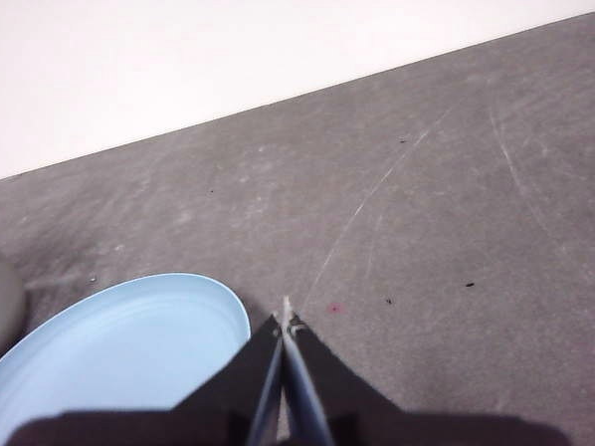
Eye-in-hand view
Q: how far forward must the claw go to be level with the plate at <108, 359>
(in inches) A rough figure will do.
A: 6
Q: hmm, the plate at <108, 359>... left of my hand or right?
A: left
